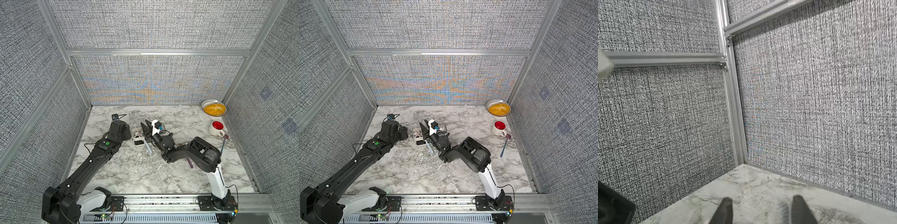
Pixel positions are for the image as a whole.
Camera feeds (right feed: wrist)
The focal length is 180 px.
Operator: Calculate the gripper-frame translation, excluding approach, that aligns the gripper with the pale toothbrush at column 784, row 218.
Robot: Shift it 4.8 centimeters to the right and 31.3 centimeters down.
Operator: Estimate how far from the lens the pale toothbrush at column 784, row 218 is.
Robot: Depth: 41.3 centimeters.
